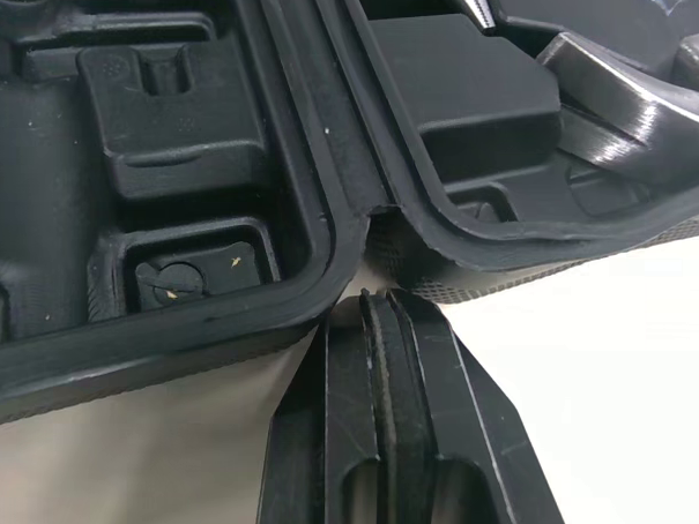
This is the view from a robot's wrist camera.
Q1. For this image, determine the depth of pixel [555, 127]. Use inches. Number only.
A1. 3.9

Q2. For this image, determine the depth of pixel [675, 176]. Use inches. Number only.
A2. 4.0

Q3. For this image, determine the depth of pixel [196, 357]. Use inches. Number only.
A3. 2.6

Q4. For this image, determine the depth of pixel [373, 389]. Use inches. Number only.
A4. 2.6

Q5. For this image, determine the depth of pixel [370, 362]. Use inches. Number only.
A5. 2.8

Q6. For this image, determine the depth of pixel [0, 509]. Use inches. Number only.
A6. 3.0

